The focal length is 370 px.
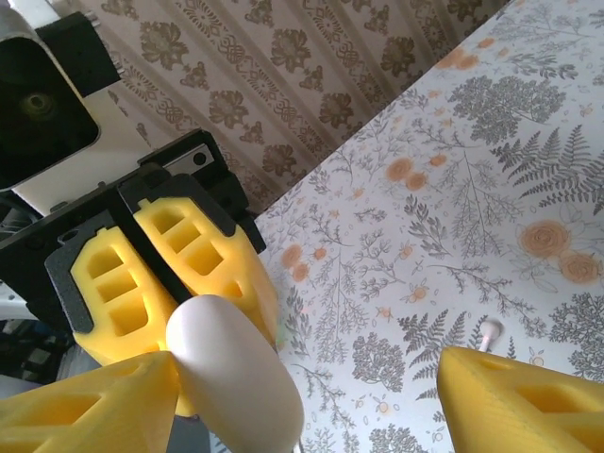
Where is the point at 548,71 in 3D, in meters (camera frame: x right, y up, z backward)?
(0.302, 0.192, -0.450)

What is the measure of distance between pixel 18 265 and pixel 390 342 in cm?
34.0

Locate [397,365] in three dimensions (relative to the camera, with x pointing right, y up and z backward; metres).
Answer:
(0.094, -0.141, -0.371)

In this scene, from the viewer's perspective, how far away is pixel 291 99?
64.6 centimetres

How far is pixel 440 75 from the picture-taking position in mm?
577

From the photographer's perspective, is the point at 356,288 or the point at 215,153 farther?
the point at 356,288

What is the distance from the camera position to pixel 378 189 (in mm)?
524

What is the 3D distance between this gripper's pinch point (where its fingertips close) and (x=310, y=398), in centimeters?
35.7

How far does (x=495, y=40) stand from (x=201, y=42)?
44.1 centimetres

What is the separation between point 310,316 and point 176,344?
15.84 inches

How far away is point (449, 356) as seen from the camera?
8.8 cm

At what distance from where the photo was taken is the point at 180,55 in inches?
22.00

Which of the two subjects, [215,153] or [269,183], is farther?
[269,183]

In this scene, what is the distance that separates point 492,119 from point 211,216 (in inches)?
17.82

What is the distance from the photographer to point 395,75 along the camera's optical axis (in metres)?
0.670

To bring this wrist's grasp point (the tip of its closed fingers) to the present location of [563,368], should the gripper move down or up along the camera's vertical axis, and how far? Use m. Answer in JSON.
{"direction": "down", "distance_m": 0.077}

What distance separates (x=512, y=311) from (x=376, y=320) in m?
0.140

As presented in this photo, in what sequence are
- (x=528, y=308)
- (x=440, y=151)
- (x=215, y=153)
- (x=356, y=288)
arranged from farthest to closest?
(x=440, y=151) → (x=356, y=288) → (x=528, y=308) → (x=215, y=153)

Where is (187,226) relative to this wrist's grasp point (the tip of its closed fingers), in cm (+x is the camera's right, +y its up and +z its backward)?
(-4.1, 3.5, -3.2)

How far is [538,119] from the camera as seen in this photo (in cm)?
42.3

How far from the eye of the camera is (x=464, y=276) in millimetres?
377

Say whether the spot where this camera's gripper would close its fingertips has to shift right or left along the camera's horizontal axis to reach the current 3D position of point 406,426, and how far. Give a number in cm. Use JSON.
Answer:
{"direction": "right", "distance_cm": 9.2}

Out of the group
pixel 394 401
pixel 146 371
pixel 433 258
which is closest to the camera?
pixel 146 371

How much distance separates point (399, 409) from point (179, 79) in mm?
548

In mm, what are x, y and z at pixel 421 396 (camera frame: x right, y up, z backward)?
(109, -159, -341)

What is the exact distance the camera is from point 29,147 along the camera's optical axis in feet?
0.389

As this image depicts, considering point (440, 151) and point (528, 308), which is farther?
point (440, 151)
